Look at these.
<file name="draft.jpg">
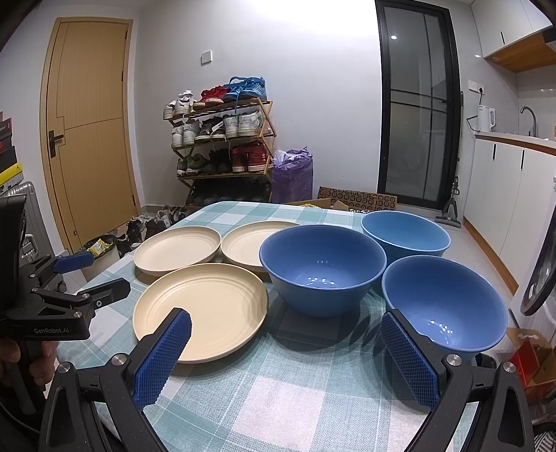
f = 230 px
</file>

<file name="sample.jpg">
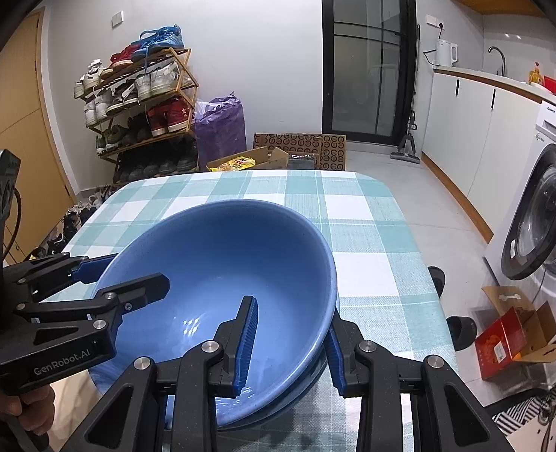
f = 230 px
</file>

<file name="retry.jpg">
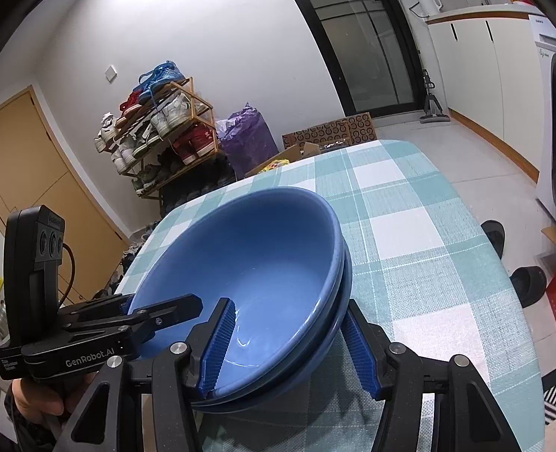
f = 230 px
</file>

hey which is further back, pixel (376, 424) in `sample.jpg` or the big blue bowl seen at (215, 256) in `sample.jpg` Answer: big blue bowl seen at (215, 256) in `sample.jpg`
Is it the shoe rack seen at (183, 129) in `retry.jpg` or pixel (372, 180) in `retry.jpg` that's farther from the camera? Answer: shoe rack seen at (183, 129) in `retry.jpg`
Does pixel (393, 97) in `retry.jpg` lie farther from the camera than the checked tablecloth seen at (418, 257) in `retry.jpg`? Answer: yes
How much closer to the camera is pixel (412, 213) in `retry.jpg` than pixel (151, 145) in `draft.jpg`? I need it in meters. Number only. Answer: 1.6
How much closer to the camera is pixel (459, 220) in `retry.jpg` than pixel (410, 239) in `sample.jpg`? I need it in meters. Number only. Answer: 0.1
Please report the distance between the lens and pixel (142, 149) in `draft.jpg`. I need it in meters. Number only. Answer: 1.9
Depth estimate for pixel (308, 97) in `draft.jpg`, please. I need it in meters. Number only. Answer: 1.2
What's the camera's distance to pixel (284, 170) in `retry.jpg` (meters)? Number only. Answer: 0.5
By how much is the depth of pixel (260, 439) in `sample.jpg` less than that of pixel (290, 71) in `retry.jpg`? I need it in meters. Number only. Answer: 0.8
